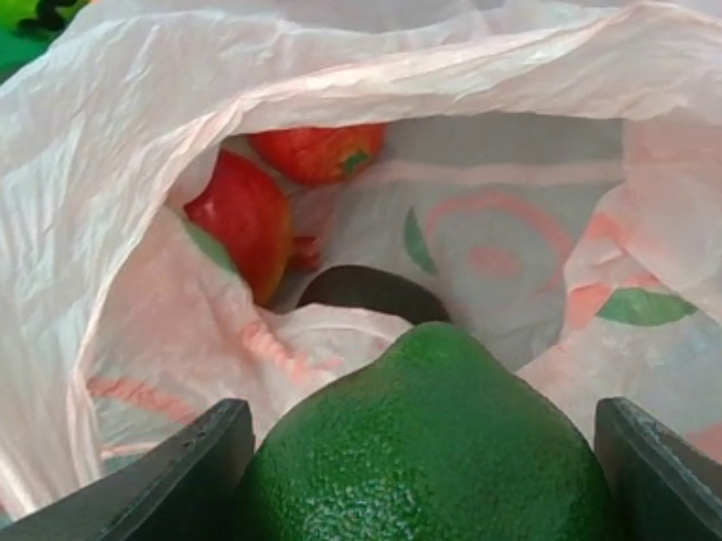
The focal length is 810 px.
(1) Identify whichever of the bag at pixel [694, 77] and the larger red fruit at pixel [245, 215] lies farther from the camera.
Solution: the larger red fruit
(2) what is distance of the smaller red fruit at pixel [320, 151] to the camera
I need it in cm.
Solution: 35.0 centimeters
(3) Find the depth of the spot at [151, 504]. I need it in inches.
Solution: 3.7 inches
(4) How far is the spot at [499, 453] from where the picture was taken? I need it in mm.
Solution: 108 millimeters
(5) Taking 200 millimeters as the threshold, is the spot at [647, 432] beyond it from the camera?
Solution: nope
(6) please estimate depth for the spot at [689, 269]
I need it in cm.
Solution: 23.7 centimeters
